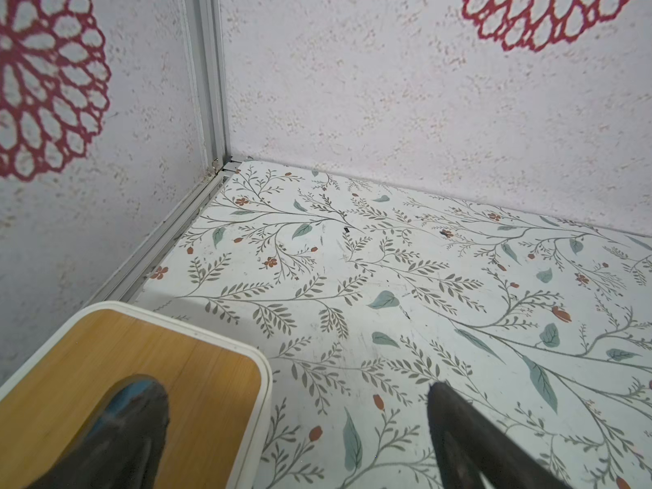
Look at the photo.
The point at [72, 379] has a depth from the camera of 0.126 meters.
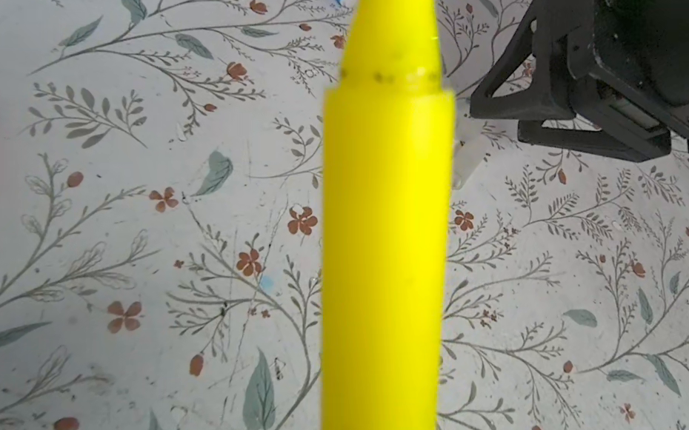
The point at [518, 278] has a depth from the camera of 0.302 meters.
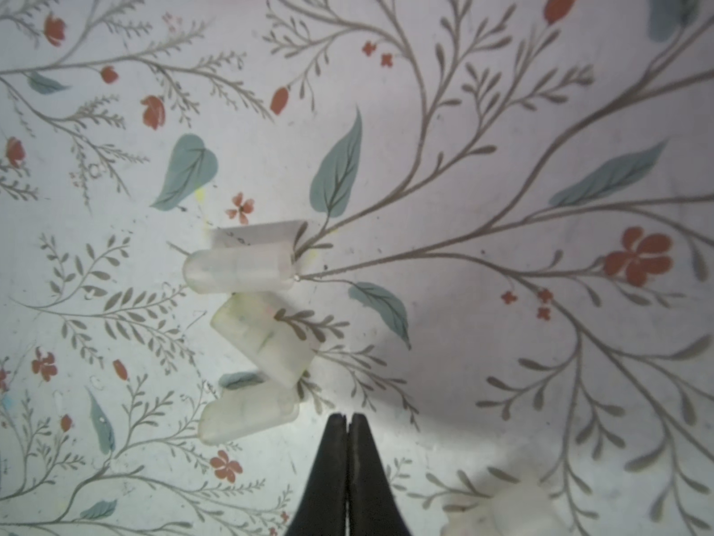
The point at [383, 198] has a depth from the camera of 0.098 meters.
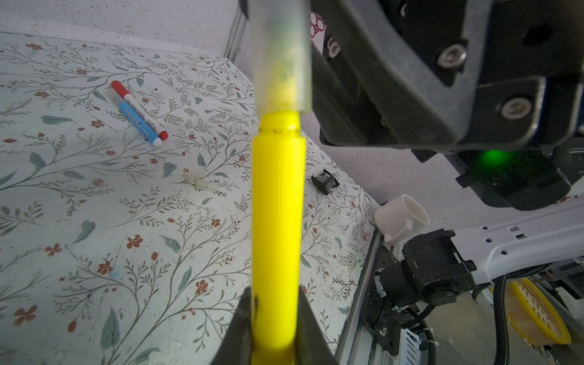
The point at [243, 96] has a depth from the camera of 0.619 meters.
